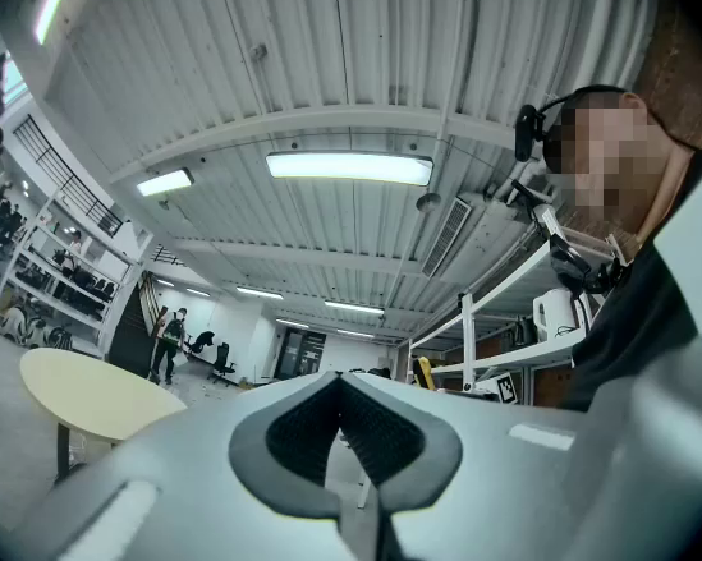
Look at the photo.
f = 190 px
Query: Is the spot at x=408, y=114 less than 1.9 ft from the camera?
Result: No
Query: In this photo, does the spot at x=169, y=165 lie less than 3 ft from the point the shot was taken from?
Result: No
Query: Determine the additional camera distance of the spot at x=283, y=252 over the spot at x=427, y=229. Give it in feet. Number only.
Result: 2.5
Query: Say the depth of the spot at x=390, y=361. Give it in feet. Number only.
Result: 15.2
